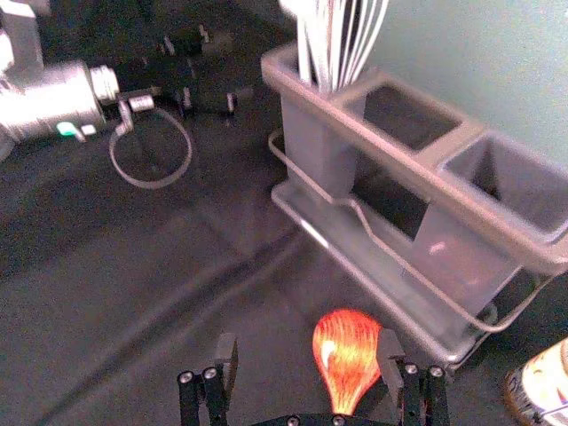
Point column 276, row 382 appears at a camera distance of 0.28 m.
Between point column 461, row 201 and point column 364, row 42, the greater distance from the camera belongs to point column 364, row 42.
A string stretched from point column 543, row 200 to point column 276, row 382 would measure 0.22 m.
